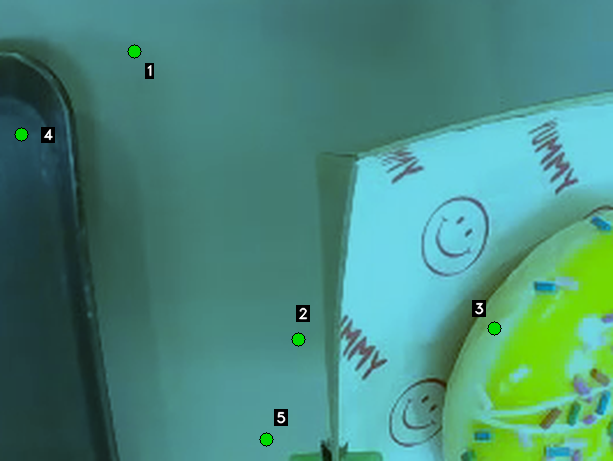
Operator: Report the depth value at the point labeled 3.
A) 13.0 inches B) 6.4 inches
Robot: B) 6.4 inches
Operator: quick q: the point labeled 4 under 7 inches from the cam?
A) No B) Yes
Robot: A) No
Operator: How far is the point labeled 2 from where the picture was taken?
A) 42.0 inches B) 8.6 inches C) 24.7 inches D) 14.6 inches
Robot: D) 14.6 inches
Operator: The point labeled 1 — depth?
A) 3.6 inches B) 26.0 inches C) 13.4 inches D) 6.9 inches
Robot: C) 13.4 inches
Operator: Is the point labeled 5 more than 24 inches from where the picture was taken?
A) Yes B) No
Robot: B) No
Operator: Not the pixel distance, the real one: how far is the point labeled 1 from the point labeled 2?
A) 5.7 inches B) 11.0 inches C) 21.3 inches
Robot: A) 5.7 inches
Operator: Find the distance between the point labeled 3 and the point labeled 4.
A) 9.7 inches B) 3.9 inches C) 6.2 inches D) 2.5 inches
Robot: A) 9.7 inches
